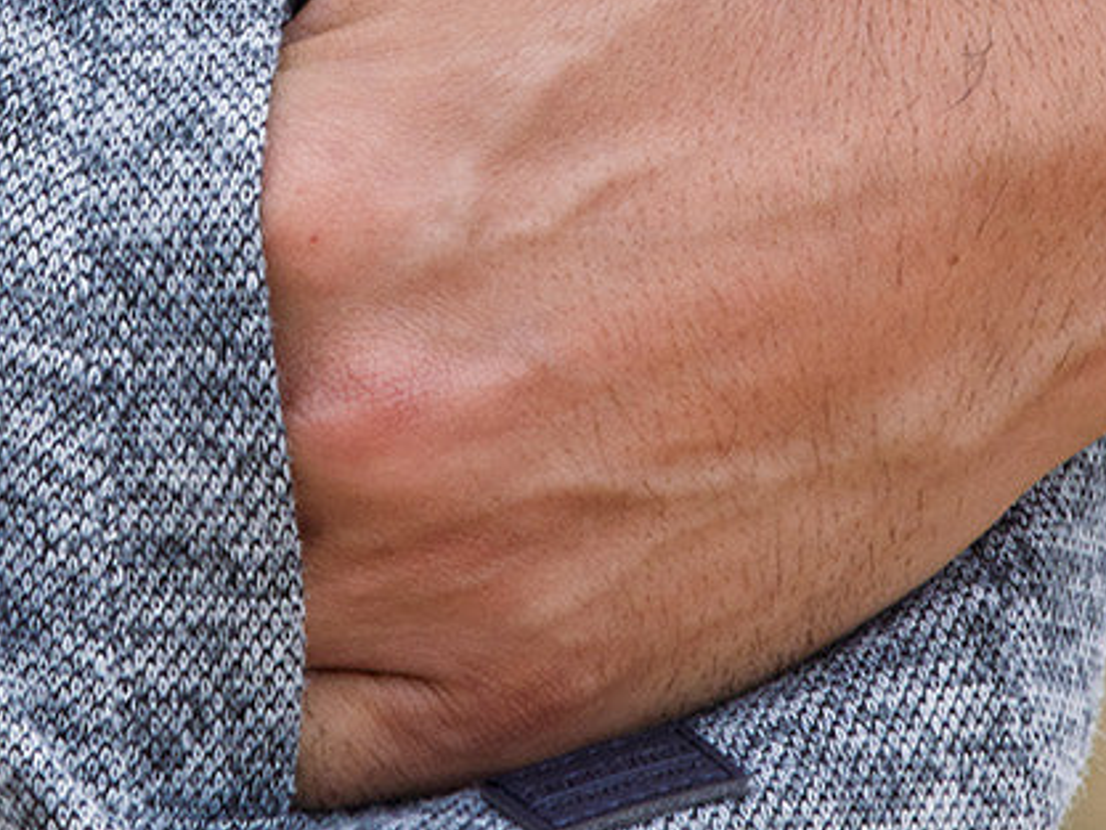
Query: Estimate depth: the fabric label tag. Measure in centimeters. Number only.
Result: 59.6
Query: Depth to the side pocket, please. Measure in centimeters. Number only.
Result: 58.1
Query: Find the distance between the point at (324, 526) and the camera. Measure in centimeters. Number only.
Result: 59.1
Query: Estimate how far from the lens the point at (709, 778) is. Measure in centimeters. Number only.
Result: 59.7
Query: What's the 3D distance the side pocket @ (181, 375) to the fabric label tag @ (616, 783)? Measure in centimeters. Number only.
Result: 6.6
